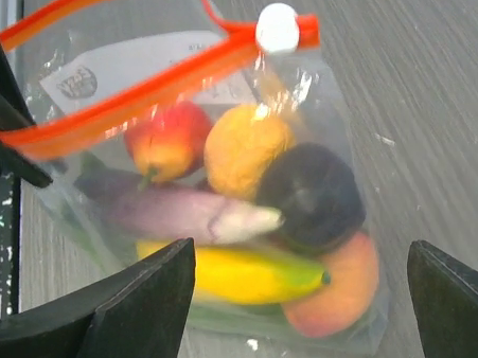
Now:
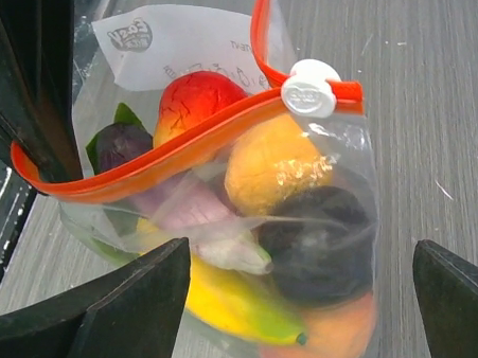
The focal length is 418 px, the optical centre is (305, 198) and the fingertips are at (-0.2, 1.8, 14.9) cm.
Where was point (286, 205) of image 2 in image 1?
[272, 174]
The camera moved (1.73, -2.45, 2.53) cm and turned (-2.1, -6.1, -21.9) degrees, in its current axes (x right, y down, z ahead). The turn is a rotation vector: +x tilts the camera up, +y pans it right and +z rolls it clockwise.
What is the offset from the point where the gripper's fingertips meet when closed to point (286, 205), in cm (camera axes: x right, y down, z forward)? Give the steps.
Match in image 1: (272, 174)
Lens distortion: small
With the camera's turn undone = (272, 174) rotated by (2.1, 6.1, 21.9) degrees = (330, 157)
Parallax in y = 157 − 205 = -48 px
Pixels from centre = 157 − 198 = -41 px
Depth = (focal length × move down − pixels from centre × move ahead) ÷ parallax = (418 × (-2.45) − (-41) × 2.53) ÷ (-48) = (-1024.1 − (-103.73)) ÷ (-48) = -920.37 ÷ (-48) = 19.2 cm
Right of the camera = (x − centre x) × depth ÷ focal length = (286 − 305) × 19.2 ÷ 418 = -0.9 cm
Down from the camera = (y − centre y) × depth ÷ focal length = (205 − 198) × 19.2 ÷ 418 = 0.3 cm
Offset = (right, down, depth) − fingertips = (-0.9, 0.3, 19.2) − (-0.2, 1.8, 14.9) = (-0.7, -1.5, 4.3) cm
Between the fingers? no
